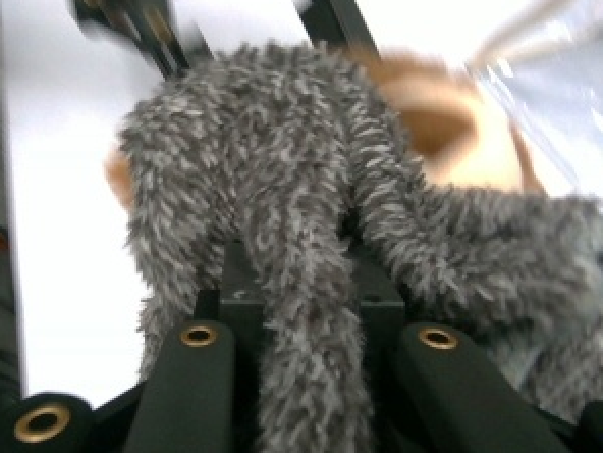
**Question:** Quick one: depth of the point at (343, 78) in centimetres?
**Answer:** 12.4 centimeters

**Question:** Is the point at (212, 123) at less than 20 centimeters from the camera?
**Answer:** yes

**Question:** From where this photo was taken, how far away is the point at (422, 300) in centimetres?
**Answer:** 9.2 centimeters

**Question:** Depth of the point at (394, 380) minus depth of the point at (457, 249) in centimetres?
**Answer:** -2.2 centimeters

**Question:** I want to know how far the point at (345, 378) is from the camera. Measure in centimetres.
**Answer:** 7.2 centimeters

